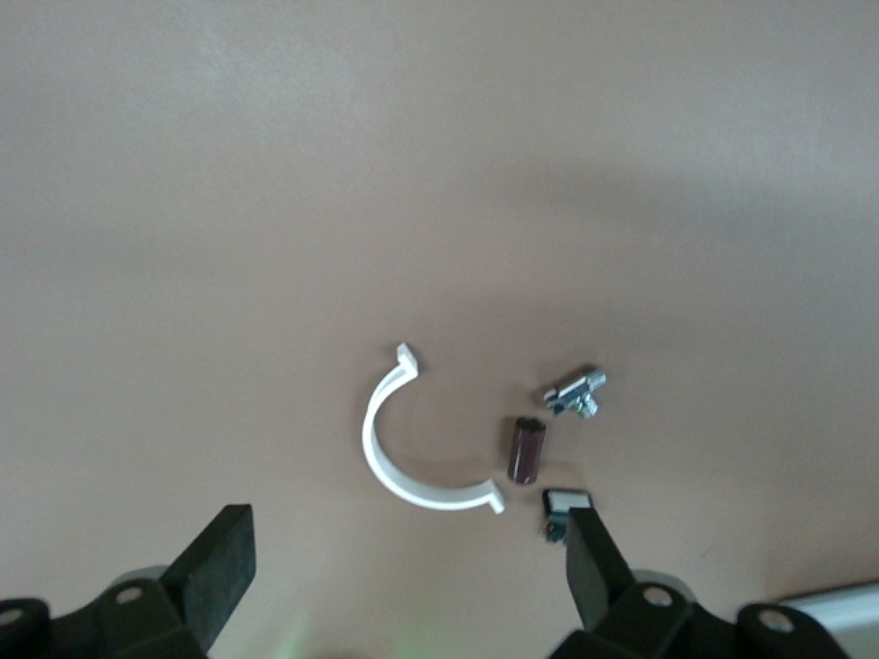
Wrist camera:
Prompt: If every pixel's y is replaced by the image height minus y, which side of the white clip at pixel x=387, y=472 does the metal bolt at pixel x=577, y=396 land on, right or left?
Response: Right

Prompt: Imagine wiping the image blank with a sideways stroke beginning at the right border. Does the metal bolt at pixel x=577, y=396 vanish ahead of the centre point?
Response: Yes

